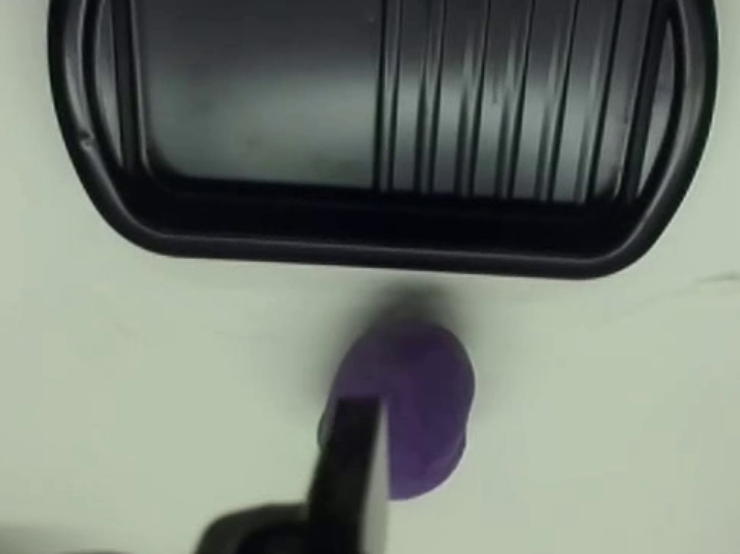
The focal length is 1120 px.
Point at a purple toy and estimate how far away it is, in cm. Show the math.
Location: (405, 366)
Opposite edges: (366, 334), (456, 465)
Size in the image = √((456 − 366)² + (465 − 334)²) = 159 px
Real size ≈ 7.2 cm
Depth = focal length × real size / size in the image = 1120 × 7.2 / 159 = 50.7 cm
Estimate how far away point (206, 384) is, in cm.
53.7
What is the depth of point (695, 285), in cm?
51.4
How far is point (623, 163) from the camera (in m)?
0.47
